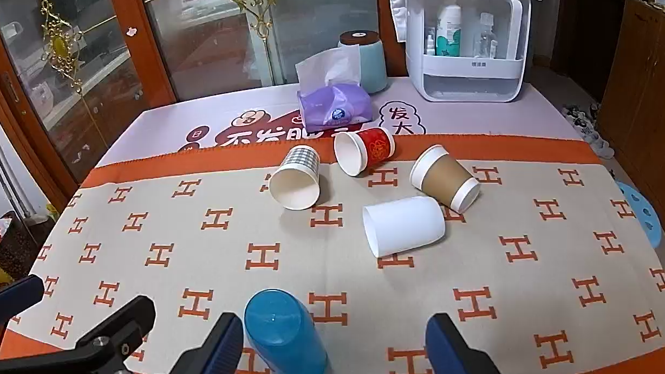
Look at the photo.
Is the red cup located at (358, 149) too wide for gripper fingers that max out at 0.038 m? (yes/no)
yes
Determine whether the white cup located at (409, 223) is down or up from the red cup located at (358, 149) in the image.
down
